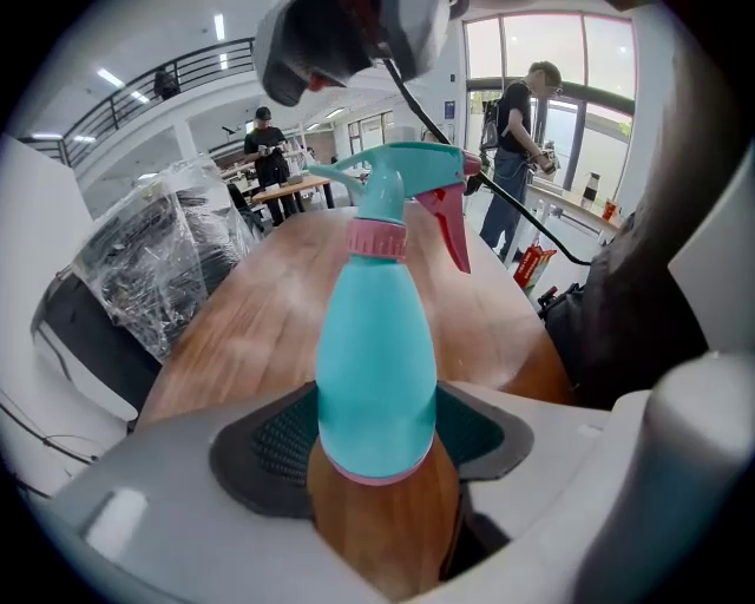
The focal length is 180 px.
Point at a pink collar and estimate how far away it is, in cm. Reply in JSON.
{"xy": [375, 240], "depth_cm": 7.2}
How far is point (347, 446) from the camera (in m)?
0.08
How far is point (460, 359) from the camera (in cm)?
17.7
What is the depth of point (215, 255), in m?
0.42
